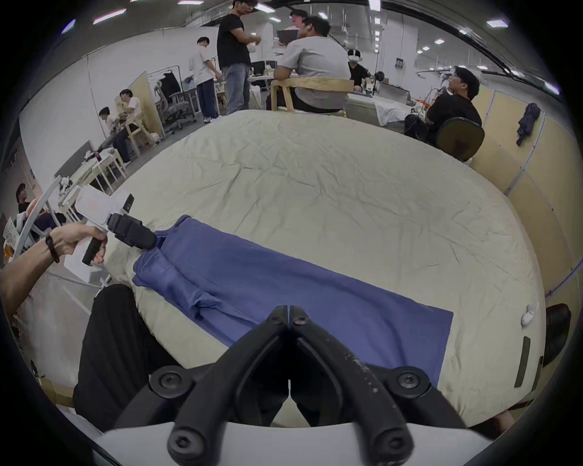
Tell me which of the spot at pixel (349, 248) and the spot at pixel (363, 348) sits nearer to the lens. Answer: the spot at pixel (363, 348)
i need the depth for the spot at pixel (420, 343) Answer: around 177 mm
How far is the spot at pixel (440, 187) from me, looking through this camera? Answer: around 423 mm
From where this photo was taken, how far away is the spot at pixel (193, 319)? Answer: around 223 mm
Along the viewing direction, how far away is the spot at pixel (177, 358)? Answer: around 183 mm
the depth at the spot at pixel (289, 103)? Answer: around 948 mm
